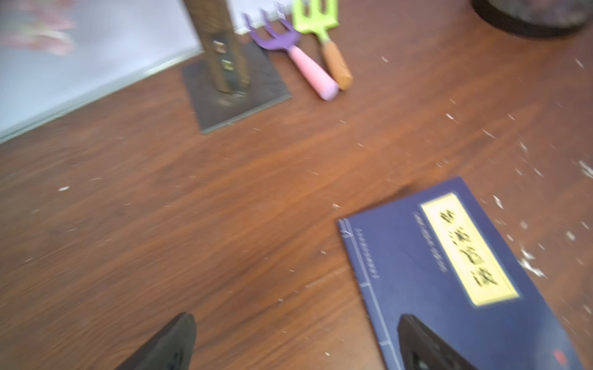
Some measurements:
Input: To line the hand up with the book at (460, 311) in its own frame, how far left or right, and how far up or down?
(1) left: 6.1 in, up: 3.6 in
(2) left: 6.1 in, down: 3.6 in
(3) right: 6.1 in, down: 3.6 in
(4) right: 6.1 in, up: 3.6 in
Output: 3
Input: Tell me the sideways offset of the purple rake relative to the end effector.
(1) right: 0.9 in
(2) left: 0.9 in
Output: 2
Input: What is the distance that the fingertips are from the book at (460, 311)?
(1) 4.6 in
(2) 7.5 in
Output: 2
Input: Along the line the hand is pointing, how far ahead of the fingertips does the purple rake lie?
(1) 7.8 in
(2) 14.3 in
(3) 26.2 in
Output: 2
